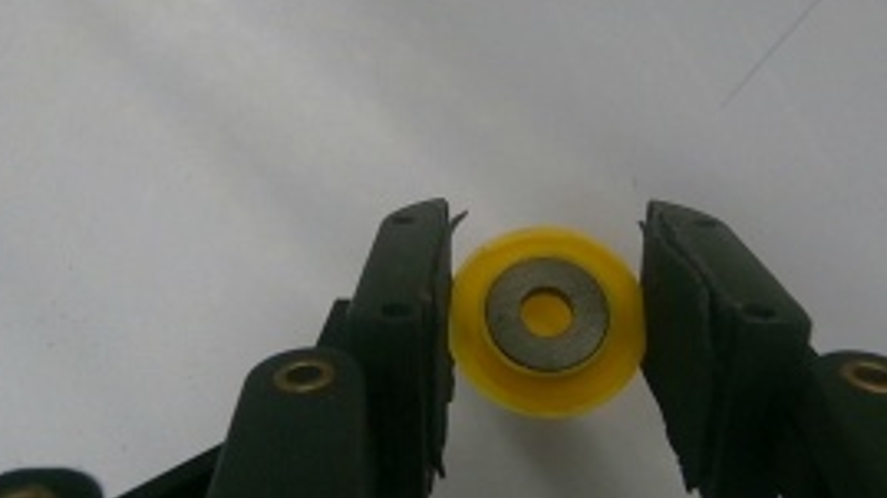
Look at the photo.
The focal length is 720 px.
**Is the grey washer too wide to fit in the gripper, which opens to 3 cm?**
no

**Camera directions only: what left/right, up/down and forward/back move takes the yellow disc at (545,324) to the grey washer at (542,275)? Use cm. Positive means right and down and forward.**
[+0.0, -0.6, -0.1]

